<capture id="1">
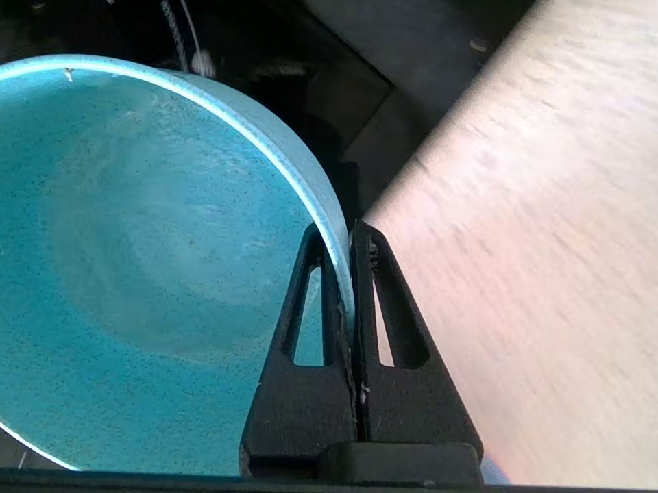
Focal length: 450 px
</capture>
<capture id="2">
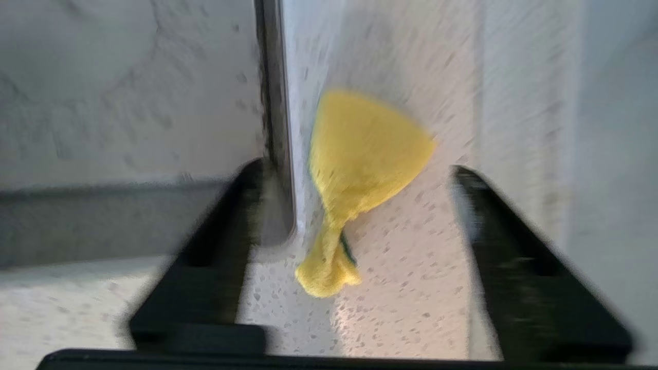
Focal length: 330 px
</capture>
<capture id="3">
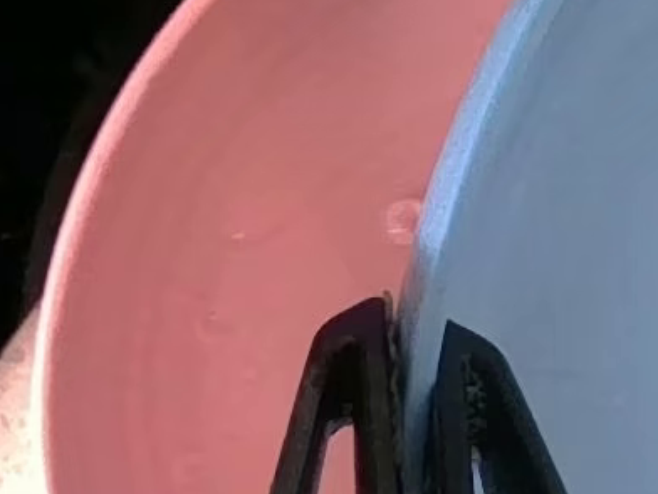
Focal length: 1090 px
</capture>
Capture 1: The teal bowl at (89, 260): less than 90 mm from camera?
no
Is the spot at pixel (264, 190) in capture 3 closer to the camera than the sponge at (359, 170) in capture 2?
no
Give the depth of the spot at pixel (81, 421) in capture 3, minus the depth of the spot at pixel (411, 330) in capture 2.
-27 mm
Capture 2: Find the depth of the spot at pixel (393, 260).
189 mm
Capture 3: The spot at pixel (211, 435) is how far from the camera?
183 mm
